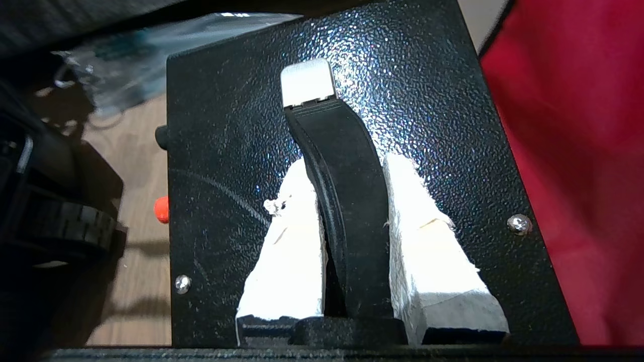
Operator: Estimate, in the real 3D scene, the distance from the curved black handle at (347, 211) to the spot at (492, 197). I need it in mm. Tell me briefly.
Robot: Looks like 59 millimetres.
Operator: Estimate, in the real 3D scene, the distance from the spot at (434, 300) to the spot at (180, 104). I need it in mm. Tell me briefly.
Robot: Looks like 142 millimetres.
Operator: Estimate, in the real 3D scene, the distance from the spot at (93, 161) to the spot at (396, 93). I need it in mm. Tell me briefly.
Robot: Looks like 650 millimetres.
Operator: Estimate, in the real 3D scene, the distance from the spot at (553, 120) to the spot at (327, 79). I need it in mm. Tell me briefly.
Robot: Looks like 199 millimetres.
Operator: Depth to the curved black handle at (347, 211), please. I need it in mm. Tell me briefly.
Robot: Estimated at 106 millimetres.
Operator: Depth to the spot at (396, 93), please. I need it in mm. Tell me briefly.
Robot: About 138 millimetres from the camera.
